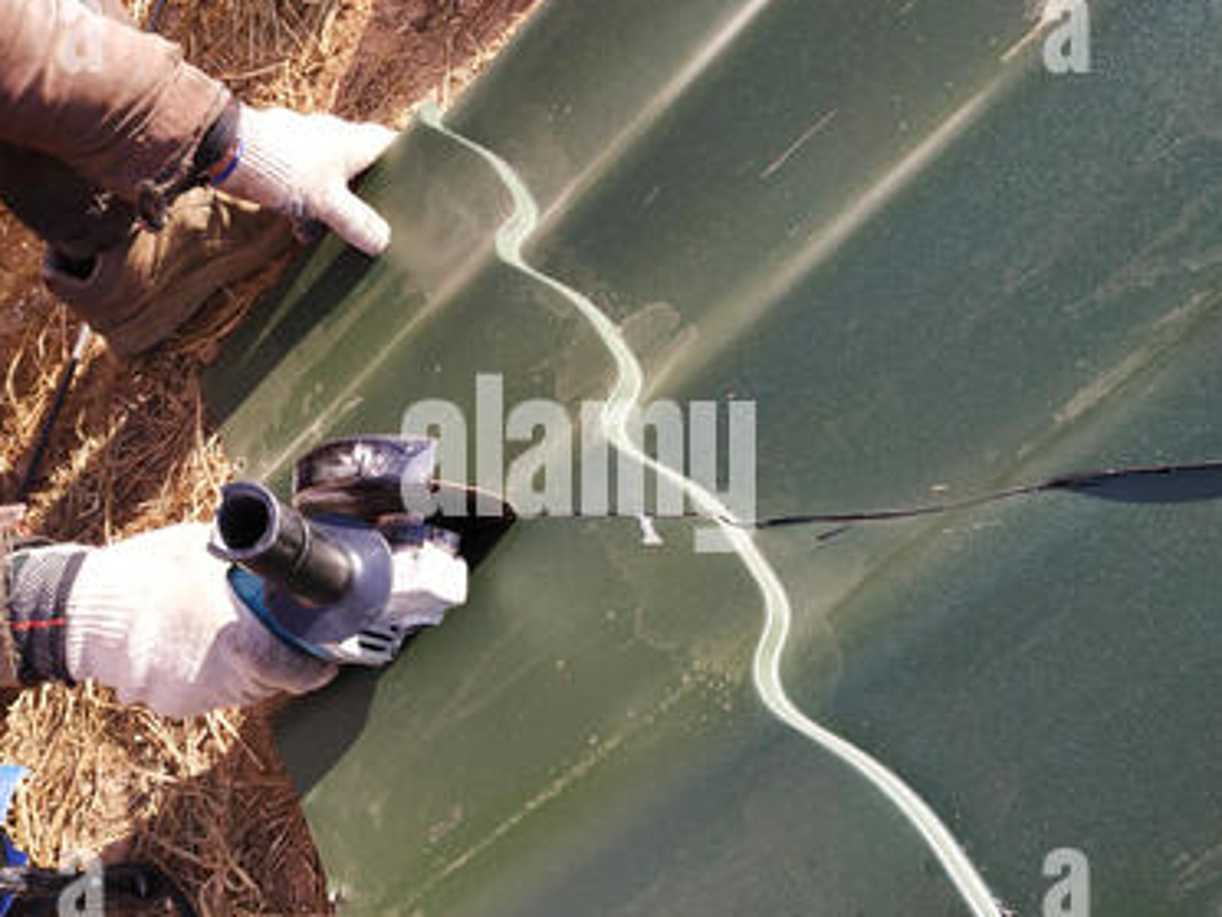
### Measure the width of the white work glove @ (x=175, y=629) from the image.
9.9cm

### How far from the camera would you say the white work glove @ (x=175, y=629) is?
101.5cm

